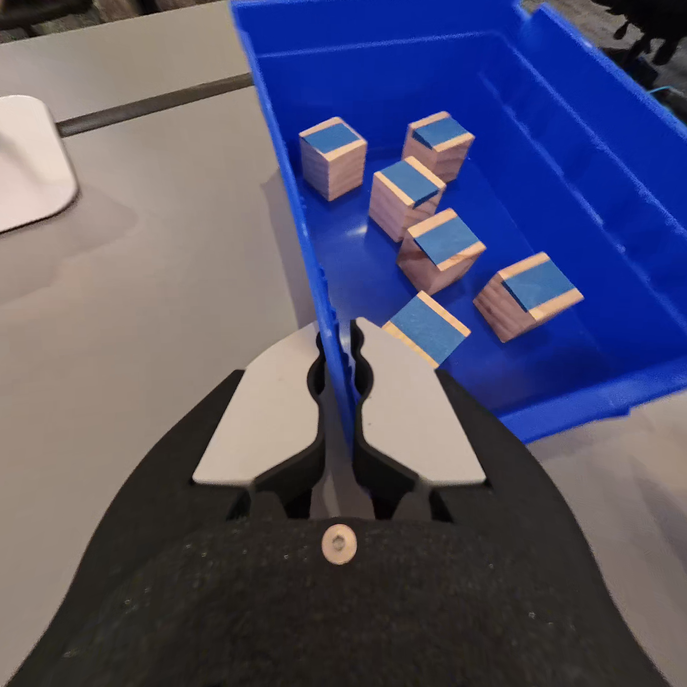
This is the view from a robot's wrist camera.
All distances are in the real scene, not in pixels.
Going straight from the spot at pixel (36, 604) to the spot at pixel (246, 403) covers 0.187m.
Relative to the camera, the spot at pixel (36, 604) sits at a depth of 0.148m.
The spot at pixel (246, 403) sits 0.082m from the camera.
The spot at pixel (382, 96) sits 0.243m from the camera.
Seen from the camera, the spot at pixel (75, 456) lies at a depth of 0.174m.
